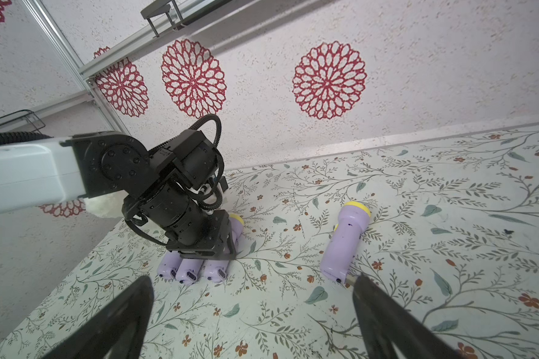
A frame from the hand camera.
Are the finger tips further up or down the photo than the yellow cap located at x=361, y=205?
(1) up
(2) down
(2) down
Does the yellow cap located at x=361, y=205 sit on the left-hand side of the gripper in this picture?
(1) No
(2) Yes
(1) No
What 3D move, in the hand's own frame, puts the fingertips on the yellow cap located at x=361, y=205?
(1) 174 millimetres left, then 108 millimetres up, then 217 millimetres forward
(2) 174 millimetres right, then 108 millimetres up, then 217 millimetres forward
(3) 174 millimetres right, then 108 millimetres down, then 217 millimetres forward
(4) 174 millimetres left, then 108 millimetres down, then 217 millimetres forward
(3) 174 millimetres right, then 108 millimetres down, then 217 millimetres forward
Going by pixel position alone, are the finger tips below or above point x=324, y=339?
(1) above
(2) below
(1) above
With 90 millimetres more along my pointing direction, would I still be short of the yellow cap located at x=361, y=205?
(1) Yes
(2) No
(1) Yes
